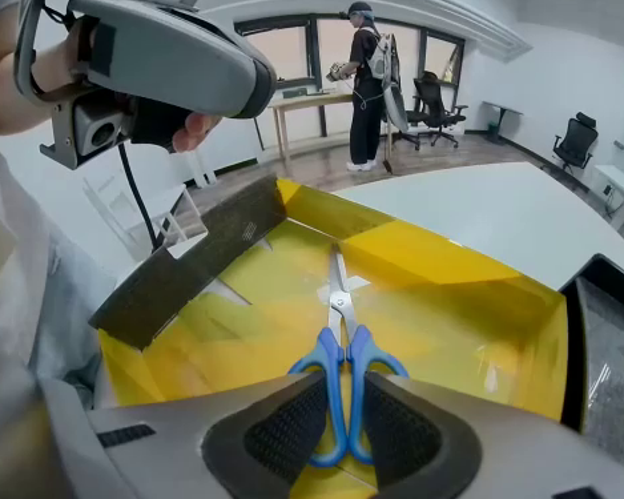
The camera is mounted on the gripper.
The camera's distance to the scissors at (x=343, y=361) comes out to 12.0 cm.
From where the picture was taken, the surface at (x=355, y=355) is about 11.5 cm away.
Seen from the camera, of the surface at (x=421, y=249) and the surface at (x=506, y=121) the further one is the surface at (x=506, y=121).
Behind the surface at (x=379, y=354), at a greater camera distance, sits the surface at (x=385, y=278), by 3.4 cm.
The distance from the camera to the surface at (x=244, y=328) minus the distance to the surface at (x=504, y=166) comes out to -14.3 cm.
